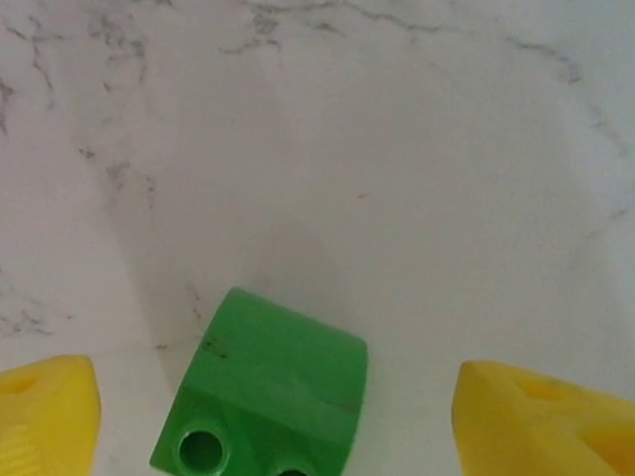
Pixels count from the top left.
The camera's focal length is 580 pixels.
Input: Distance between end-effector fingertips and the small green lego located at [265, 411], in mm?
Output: That's about 5mm.
